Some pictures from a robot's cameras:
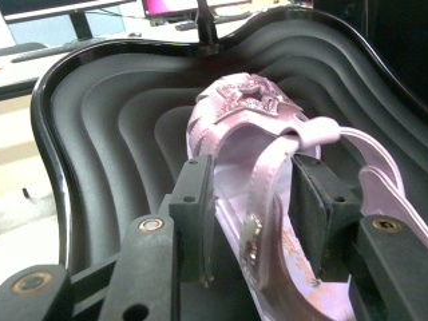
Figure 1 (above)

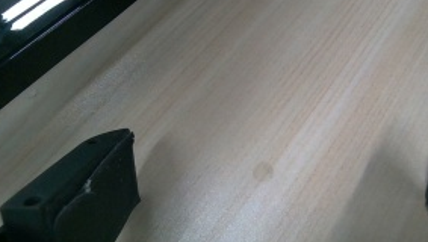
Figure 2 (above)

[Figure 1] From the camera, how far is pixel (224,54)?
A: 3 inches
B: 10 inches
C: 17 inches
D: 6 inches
B
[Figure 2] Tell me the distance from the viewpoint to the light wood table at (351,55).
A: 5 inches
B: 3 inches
A
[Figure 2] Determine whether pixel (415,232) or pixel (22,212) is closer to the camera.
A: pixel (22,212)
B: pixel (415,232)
A
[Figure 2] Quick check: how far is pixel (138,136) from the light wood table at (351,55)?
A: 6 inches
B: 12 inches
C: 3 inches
C
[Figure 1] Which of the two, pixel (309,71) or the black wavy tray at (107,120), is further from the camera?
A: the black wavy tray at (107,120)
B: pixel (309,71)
B
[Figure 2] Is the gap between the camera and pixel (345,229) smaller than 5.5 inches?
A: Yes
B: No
A
